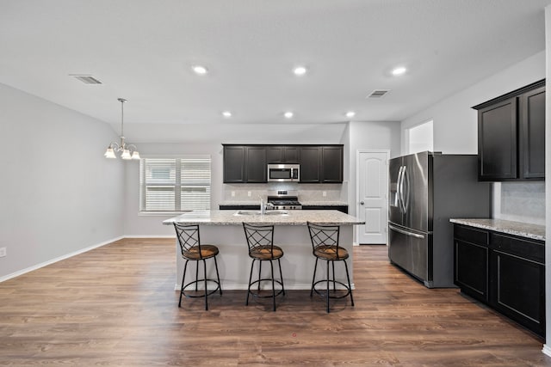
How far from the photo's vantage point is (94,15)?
2068 millimetres

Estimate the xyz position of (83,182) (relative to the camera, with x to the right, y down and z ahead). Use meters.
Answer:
(-3.76, -0.02, 5.08)

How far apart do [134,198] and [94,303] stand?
3.90 meters

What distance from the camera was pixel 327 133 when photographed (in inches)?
240

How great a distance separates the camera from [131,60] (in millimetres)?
2836

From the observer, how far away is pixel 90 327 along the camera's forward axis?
2.46m

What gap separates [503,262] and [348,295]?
5.22 feet

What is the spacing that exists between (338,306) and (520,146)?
2523 mm

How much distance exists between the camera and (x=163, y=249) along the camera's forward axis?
206 inches

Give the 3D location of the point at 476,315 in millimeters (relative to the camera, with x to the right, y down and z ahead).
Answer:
(2083, 1374, 2680)

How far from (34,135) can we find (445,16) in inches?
218

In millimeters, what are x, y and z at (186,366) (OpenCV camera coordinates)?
(-668, 1374, 1938)

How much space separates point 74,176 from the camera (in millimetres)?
4840

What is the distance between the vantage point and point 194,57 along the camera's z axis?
2.76 metres

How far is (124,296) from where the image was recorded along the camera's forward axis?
10.2 ft

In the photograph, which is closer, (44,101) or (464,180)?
(464,180)

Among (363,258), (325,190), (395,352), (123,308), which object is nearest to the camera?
(395,352)

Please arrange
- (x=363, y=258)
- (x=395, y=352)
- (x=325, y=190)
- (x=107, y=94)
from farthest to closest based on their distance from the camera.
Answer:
1. (x=325, y=190)
2. (x=363, y=258)
3. (x=107, y=94)
4. (x=395, y=352)

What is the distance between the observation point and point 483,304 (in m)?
2.93

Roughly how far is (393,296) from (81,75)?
15.5 feet

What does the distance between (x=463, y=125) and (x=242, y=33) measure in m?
3.44

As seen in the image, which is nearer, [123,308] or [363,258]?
[123,308]

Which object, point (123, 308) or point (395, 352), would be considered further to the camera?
point (123, 308)
